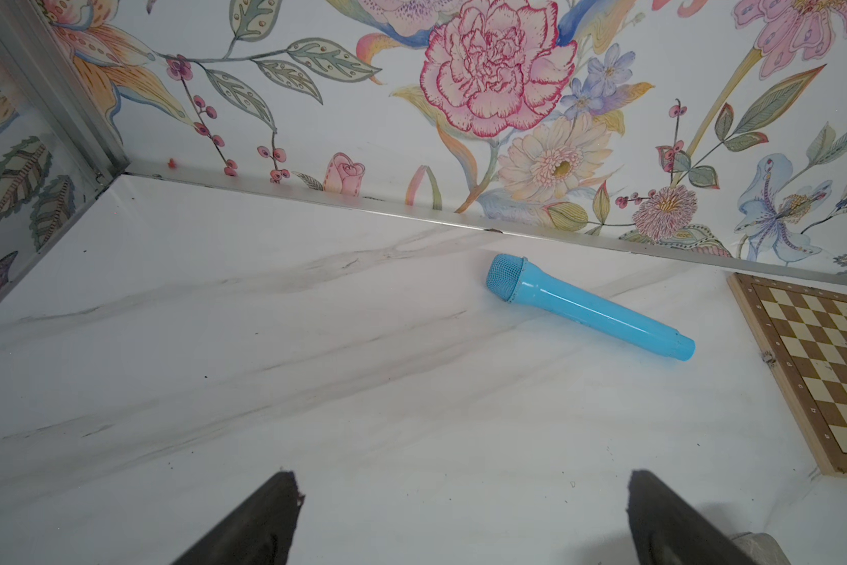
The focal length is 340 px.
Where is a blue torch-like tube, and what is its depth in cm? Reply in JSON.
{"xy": [517, 281], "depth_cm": 34.7}
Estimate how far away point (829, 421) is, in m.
0.356
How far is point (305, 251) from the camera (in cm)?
37.2
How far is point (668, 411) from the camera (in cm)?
34.3
